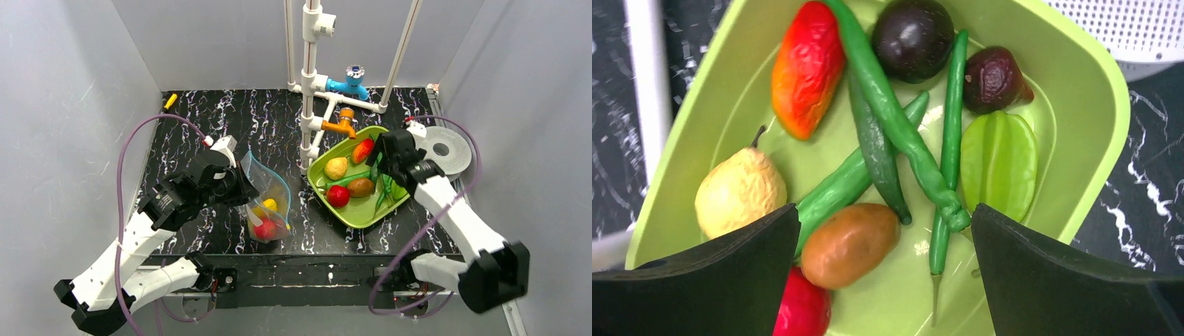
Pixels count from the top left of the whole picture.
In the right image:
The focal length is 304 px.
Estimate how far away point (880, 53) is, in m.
0.226
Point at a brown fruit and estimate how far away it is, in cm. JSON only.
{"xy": [848, 244], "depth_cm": 23.0}
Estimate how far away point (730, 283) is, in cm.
8.6
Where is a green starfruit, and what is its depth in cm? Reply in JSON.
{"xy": [999, 164], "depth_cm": 22.4}
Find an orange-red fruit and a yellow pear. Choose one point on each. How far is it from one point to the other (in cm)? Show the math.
Orange-red fruit: pixel (808, 66), depth ≈ 24.0 cm
Yellow pear: pixel (741, 192), depth ≈ 23.8 cm
Offset across the image ≈ 11.3 cm
Depth offset = 24.0 - 23.8 = 0.2 cm
Distance = sqrt(offset across the image^2 + depth offset^2) = sqrt(11.3^2 + 0.2^2) = 11.3 cm
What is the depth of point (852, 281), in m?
0.237
